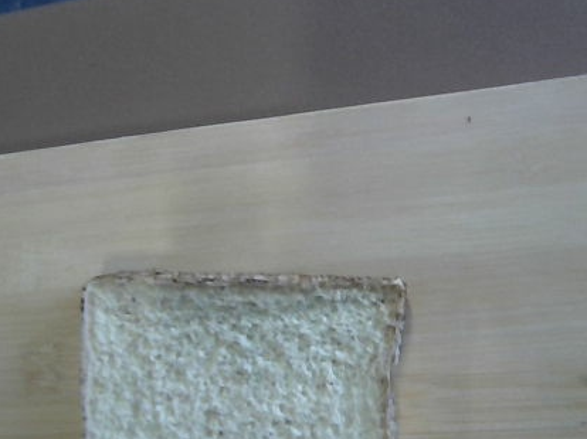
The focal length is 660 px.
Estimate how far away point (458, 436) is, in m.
0.214
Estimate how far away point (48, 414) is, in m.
0.240
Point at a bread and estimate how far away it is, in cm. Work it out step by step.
Location: (210, 398)
Edge pixels: (82, 391), (390, 391)
Span in pixels = 390 − 82 = 308 px
Real span ≈ 10.7 cm
Distance from the camera = focal length × real span ÷ span in pixels = 660 × 10.7 ÷ 308 = 22.9 cm
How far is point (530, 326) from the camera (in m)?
0.213
